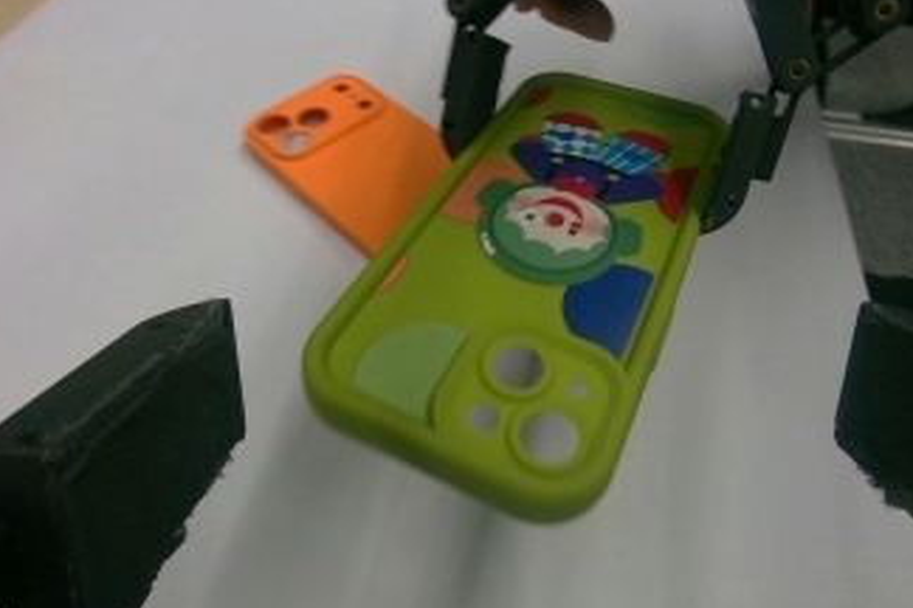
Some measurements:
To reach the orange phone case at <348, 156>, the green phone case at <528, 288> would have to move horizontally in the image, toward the left.
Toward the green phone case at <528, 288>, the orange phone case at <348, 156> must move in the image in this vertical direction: down.
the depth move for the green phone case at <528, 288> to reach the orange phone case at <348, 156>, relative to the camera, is farther
